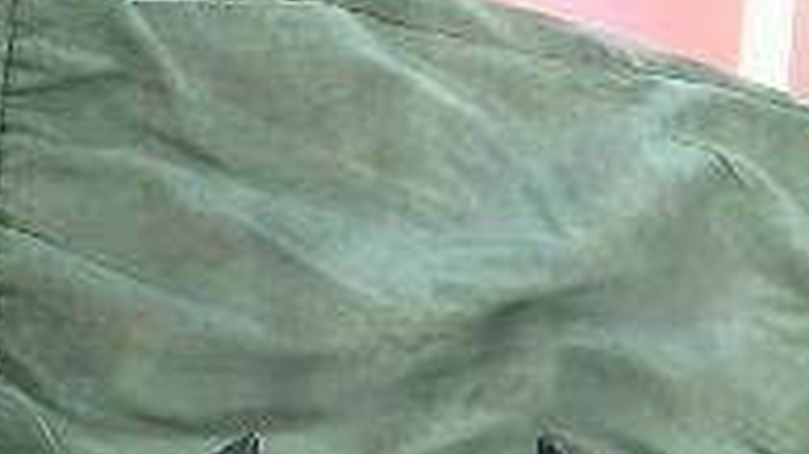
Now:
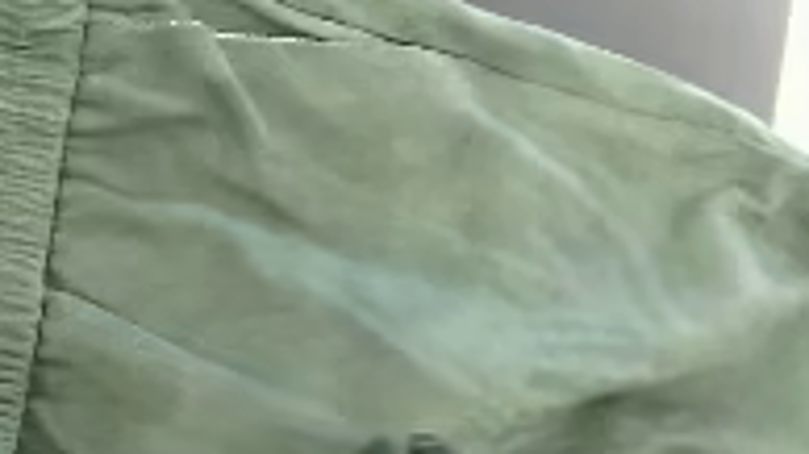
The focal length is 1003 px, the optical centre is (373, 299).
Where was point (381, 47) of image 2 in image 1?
[283, 4]
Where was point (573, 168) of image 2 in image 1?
[469, 103]
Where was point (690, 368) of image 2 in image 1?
[586, 276]
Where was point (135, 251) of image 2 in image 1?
[71, 192]
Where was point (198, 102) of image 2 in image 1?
[119, 58]
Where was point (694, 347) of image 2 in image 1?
[589, 257]
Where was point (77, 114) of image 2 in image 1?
[11, 74]
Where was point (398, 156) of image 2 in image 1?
[306, 98]
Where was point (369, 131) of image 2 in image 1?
[278, 78]
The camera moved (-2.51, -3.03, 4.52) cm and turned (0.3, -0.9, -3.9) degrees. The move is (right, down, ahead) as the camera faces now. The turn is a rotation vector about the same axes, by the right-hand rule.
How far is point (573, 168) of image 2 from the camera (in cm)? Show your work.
In image 1: (469, 103)
Lens distortion: small
Corrected for the turn = (469, 103) rotated by (-0.3, 0.9, 3.9) degrees = (498, 116)
Shift in x = 498 - 573 = -75 px
Pixels from centre = 498 - 373 = 125 px
Depth = (focal length × move right - pixels from centre × move ahead) / shift = (1003 × (-2.51) - 125 × 4.52) / (-75) = (-2517.53 - 565) / (-75) = -3082.53 / (-75) = 41.1 cm
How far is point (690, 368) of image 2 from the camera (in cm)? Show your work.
In image 1: (586, 276)
Lens distortion: small
Corrected for the turn = (586, 276) rotated by (-0.3, 0.9, 3.9) degrees = (603, 296)
Shift in x = 603 - 690 = -87 px
Pixels from centre = 603 - 373 = 230 px
Depth = (focal length × move right - pixels from centre × move ahead) / shift = (1003 × (-2.51) - 230 × 4.52) / (-87) = (-2517.53 - 1039.6) / (-87) = -3557.13 / (-87) = 40.9 cm
